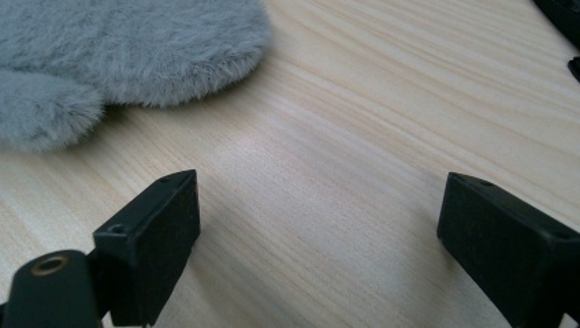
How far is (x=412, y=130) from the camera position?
125 millimetres

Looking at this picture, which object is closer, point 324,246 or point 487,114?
point 324,246

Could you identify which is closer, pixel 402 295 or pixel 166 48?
pixel 402 295

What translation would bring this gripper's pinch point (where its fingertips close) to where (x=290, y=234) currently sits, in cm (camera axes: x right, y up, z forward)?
(-0.8, -1.8, -0.8)

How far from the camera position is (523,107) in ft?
0.427

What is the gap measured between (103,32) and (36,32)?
2.7cm

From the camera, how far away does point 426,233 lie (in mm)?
105

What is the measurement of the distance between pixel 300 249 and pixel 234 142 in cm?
5.0

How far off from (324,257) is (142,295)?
59mm

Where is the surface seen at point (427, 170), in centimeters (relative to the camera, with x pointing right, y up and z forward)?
(5.4, -0.3, 11.6)

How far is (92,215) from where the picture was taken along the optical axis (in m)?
0.108

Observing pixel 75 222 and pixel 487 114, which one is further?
pixel 487 114

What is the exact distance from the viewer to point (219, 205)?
4.31 inches

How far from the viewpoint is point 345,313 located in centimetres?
9.3

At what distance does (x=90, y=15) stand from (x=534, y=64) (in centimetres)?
20.6

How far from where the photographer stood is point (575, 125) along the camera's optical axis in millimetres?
126

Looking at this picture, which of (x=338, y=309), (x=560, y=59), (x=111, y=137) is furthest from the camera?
(x=560, y=59)

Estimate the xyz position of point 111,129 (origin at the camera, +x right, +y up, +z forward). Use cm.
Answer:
(-7.6, 1.5, 12.6)

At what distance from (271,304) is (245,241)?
0.073 ft

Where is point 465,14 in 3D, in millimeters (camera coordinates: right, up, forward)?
(96, 81, 160)

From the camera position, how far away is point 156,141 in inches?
4.82

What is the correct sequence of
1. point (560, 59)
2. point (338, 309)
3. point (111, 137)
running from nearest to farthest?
point (338, 309) → point (111, 137) → point (560, 59)

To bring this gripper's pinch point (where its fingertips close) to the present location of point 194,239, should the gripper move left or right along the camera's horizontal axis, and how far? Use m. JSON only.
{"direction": "left", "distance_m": 0.040}

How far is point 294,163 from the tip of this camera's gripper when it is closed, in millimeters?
11

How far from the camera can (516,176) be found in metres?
0.115

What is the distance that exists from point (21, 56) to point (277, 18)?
0.115m

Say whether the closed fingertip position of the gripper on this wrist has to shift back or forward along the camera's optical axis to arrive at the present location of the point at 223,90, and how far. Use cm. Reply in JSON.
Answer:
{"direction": "forward", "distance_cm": 2.3}
